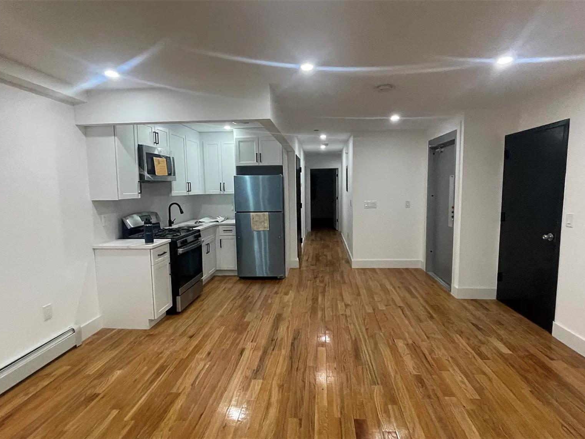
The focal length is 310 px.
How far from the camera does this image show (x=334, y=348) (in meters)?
2.70

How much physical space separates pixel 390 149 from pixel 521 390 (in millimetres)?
3765

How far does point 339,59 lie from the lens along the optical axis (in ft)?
6.92

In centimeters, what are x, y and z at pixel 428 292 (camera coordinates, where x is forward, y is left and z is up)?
(402, -179, -97)

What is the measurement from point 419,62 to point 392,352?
2.28 m

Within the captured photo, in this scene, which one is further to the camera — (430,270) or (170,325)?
(430,270)

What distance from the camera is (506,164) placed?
3473 mm

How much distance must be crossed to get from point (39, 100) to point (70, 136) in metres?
0.40

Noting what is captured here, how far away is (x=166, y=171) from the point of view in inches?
155

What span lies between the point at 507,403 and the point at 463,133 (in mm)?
2823

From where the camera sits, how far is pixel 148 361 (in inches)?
102

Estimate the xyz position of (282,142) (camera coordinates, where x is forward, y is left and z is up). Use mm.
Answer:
(4358, 140, 1082)

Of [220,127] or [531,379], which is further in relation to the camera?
[220,127]

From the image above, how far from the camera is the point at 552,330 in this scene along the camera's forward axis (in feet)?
9.27

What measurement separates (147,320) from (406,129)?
4436mm

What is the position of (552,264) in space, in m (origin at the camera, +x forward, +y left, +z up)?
(2.82, -2.43, -0.42)

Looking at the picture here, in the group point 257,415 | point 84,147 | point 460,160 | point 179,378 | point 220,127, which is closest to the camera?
point 257,415

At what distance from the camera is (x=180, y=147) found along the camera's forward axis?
15.0 ft

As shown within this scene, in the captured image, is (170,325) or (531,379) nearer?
(531,379)

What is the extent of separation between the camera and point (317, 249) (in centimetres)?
696

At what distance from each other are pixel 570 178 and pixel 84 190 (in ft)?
14.7

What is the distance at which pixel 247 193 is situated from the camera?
15.1ft

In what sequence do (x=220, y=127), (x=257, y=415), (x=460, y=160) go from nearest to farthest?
(x=257, y=415) < (x=460, y=160) < (x=220, y=127)
